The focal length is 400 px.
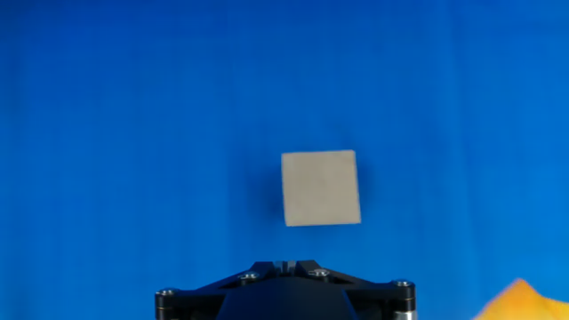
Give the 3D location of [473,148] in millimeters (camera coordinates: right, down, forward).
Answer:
(166, -16, 361)

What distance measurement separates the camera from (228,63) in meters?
0.376

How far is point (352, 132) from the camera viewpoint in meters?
0.366

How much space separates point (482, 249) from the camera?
350 millimetres

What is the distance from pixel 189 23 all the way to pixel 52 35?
5.20 inches

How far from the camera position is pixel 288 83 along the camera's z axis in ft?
1.222

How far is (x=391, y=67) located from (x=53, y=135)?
318mm

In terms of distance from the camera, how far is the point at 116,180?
0.366m

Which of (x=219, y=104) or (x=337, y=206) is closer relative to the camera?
(x=337, y=206)

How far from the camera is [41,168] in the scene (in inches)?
14.52

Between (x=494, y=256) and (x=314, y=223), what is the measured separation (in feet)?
0.559

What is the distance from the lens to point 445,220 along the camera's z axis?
0.354 m

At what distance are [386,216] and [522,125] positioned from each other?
14.8 cm

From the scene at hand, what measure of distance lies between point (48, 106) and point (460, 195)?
1.264 feet

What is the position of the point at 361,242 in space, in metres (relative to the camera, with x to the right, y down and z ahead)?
(0.065, 0.067, 0.353)

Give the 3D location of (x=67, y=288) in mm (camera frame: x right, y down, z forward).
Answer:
(-195, 108, 355)

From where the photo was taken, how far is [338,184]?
302 mm

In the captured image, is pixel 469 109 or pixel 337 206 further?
pixel 469 109

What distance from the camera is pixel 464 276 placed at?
1.139ft

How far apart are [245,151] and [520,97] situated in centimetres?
25.4
